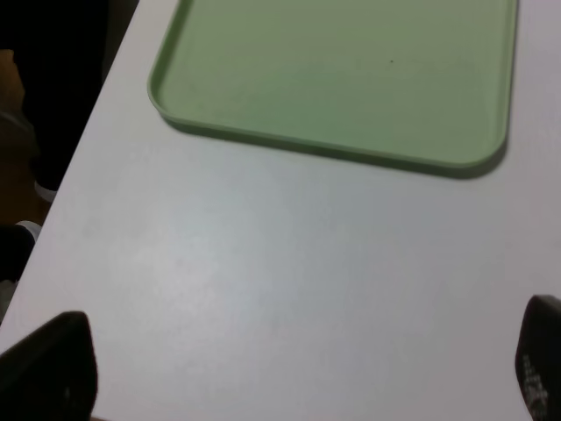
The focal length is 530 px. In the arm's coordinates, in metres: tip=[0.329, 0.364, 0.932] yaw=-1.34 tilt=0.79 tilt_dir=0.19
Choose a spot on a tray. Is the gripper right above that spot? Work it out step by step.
Tray: at (377, 81)
Where the gripper would land: (276, 396)
Offset right in the image ≈ 0.075 m
Offset up in the image ≈ 0.223 m
Image right, in the arm's axes = (cos(yaw), sin(yaw)) = (cos(-1.34), sin(-1.34)) = (0.229, -0.973)
Image up, in the arm's axes = (-sin(yaw), cos(yaw)) = (0.973, 0.229)
Move = offset right · image right + offset up · image up = 0.075 · (0.229, -0.973) + 0.223 · (0.973, 0.229) = (0.234, -0.022) m
New position = tip + move = (0.329, 0.364) + (0.234, -0.022) = (0.563, 0.342) m
Distance to move = √(0.234² + (-0.022)²) = 0.235 m
Lined up (within 0.02 m)? 0.235 ≥ 0.02, so no
